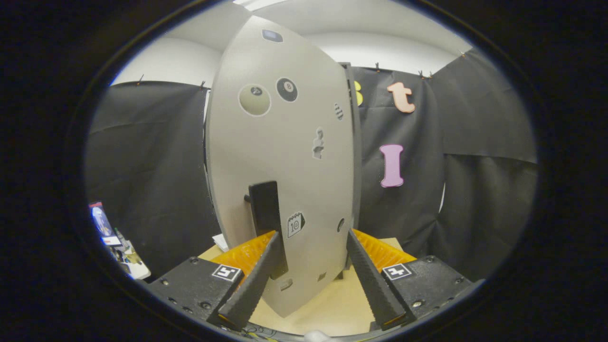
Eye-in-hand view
farther of point [198, 172] and point [230, 270]: point [198, 172]
depth reading for point [374, 202] (mm): 983
point [392, 112] distance to camera (mm): 860
straight-line distance point [400, 162] to point [198, 172] (mm): 1495
